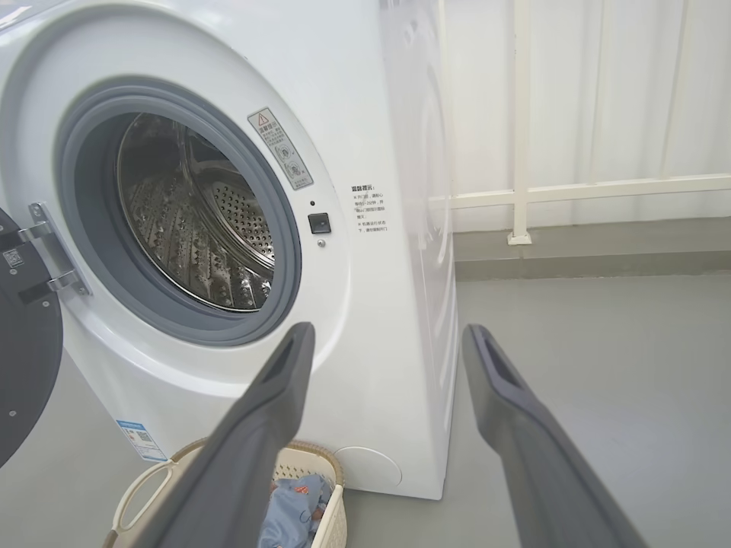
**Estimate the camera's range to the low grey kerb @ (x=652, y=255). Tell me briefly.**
1019 mm, roughly.

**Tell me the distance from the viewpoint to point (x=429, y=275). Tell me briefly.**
About 455 mm from the camera.

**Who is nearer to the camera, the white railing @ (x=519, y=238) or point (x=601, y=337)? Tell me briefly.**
Going with point (x=601, y=337).

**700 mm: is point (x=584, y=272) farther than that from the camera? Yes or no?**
yes

